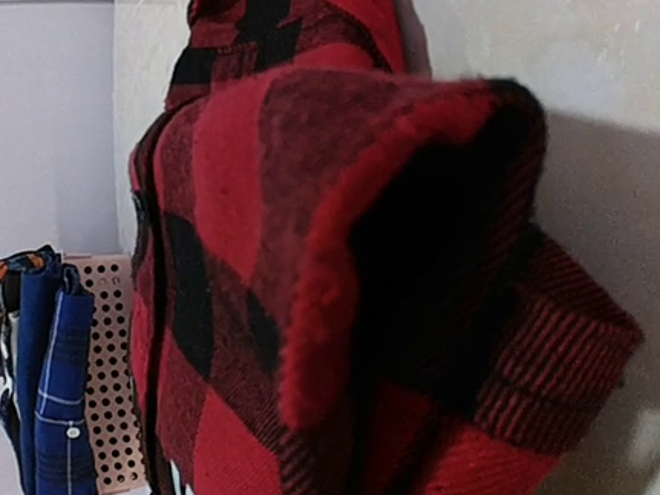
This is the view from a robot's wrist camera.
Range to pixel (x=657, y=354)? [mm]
69 millimeters
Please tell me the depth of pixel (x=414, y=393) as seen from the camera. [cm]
6 centimeters
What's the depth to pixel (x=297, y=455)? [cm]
6 centimeters
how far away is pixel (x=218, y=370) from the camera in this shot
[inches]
4 inches
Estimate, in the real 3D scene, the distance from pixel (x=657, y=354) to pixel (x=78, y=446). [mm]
514 millimeters
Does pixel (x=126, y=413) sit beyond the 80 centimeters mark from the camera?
No
